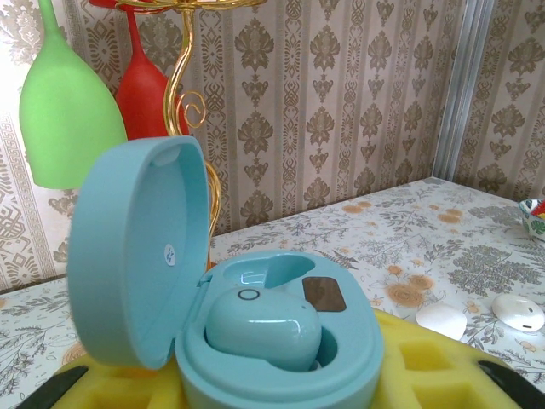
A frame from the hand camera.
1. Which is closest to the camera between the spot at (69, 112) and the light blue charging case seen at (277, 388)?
light blue charging case seen at (277, 388)
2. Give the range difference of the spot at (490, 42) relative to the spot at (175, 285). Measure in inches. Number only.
26.2
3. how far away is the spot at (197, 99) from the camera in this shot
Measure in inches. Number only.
19.0
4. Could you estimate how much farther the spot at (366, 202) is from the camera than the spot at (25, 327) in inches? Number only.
13.5
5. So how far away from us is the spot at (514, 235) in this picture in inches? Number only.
22.5
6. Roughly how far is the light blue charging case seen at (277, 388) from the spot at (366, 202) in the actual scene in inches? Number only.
26.8
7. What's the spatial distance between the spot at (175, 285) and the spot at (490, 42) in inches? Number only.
36.5
